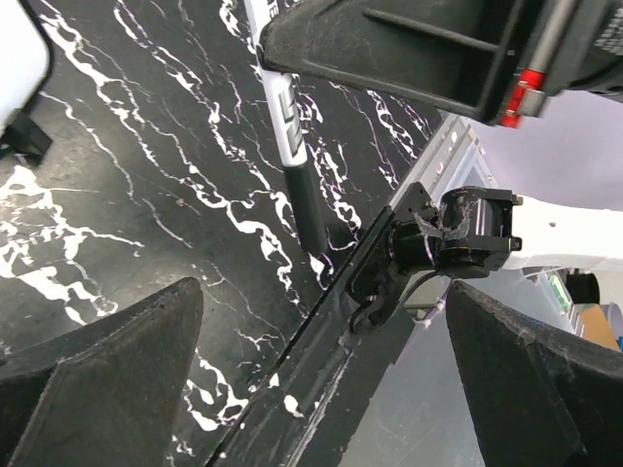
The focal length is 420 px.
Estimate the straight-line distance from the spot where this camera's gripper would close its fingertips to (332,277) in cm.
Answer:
30.0

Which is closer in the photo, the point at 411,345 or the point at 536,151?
the point at 411,345

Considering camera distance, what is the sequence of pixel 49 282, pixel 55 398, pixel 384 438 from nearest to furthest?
pixel 55 398, pixel 49 282, pixel 384 438

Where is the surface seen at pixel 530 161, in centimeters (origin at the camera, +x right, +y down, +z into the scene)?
(35.0, -11.6, 65.7)

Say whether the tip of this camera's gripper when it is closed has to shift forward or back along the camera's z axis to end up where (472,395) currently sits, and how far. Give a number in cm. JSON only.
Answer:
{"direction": "back", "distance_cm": 2.9}

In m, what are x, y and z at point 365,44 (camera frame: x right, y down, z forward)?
(0.019, -0.065, 0.144)

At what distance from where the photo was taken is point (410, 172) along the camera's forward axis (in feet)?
1.853

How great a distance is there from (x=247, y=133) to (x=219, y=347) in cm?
19.9

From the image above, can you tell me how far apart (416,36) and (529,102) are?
0.046 meters

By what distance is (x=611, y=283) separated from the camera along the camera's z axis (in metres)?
2.518

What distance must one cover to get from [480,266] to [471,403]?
1.018 feet

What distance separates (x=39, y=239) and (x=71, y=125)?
86 mm

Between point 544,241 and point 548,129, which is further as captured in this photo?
point 548,129

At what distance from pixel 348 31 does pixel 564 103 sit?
55.9 centimetres

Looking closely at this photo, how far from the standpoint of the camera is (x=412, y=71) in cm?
15.2

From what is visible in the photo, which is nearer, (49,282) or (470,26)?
(470,26)

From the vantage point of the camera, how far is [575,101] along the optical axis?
560mm

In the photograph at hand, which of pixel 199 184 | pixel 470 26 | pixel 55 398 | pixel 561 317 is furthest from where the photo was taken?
pixel 561 317

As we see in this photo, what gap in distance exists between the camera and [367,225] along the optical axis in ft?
1.620

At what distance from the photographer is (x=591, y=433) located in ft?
0.213

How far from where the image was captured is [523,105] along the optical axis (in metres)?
0.144

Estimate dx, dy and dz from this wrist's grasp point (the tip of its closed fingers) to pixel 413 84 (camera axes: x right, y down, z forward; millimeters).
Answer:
(33, -74, 4)

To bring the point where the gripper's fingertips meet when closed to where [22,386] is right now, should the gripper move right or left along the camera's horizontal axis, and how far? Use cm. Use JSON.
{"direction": "left", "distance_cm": 4.7}

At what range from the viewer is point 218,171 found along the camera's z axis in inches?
15.01

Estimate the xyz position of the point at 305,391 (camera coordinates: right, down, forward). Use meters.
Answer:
(-0.006, 0.153, 0.405)

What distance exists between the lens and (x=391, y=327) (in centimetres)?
49.3

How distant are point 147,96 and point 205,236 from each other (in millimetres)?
124
